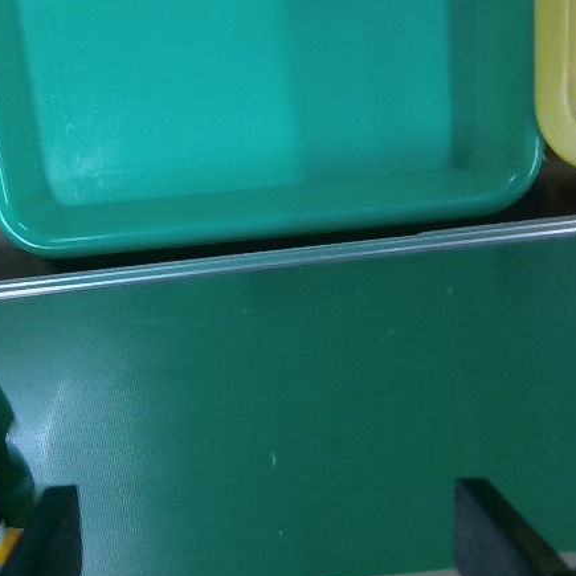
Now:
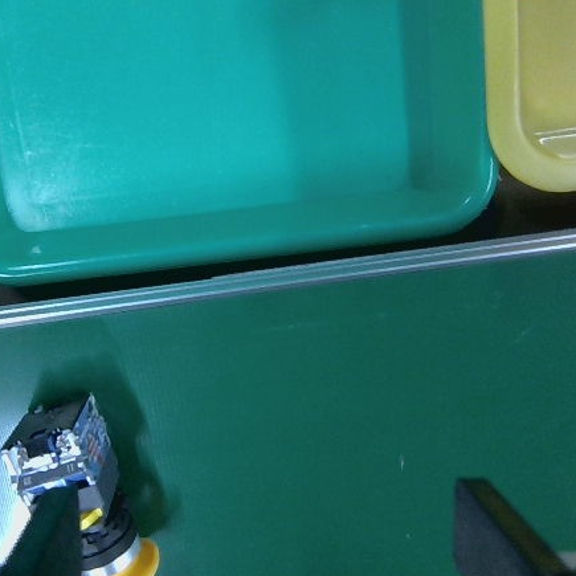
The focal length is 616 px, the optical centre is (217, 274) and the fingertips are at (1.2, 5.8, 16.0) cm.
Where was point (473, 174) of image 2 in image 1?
[518, 154]
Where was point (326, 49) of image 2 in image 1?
[370, 27]
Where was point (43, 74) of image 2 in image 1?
[86, 46]
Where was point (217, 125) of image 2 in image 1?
[259, 102]
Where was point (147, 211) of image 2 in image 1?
[185, 187]
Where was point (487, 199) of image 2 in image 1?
[532, 179]
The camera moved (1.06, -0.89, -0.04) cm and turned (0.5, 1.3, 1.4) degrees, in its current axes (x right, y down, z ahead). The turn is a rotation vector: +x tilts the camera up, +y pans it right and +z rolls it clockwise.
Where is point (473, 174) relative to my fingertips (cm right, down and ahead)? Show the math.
Same point in image 1: (518, 154)
Lens distortion: small
With the camera's turn undone = (518, 154) rotated by (-0.5, -1.3, -1.4) degrees = (497, 154)
Shift in x = 497 - 473 = 24 px
Pixels from centre = 497 - 217 = 280 px
Depth = (focal length × move right - pixels from centre × move ahead) / shift = (616 × 1.06 - 280 × (-0.04)) / 24 = (652.96 - (-11.2)) / 24 = 664.16 / 24 = 27.7 cm
Right of the camera = (x - centre x) × depth / focal length = (473 - 217) × 27.7 / 616 = 11.5 cm
Down from the camera = (y - centre y) × depth / focal length = (174 - 274) × 27.7 / 616 = -4.5 cm
Offset = (right, down, depth) - fingertips = (11.5, -4.5, 27.7) - (1.2, 5.8, 16.0) = (10.3, -10.3, 11.7) cm
Is that point where the fingertips would close? no
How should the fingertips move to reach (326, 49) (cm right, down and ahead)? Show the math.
Same point in image 1: (370, 27)
Lens distortion: small
With the camera's turn undone = (370, 27) rotated by (-0.5, -1.3, -1.4) degrees = (349, 31)
Shift in x = 349 - 326 = 23 px
Pixels from centre = 349 - 217 = 132 px
Depth = (focal length × move right - pixels from centre × move ahead) / shift = (616 × 1.06 - 132 × (-0.04)) / 23 = (652.96 - (-5.28)) / 23 = 658.24 / 23 = 28.6 cm
Right of the camera = (x - centre x) × depth / focal length = (326 - 217) × 28.6 / 616 = 5.1 cm
Down from the camera = (y - centre y) × depth / focal length = (49 - 274) × 28.6 / 616 = -10.4 cm
Offset = (right, down, depth) - fingertips = (5.1, -10.4, 28.6) - (1.2, 5.8, 16.0) = (3.9, -16.2, 12.6) cm
Is that point where the fingertips would close? no
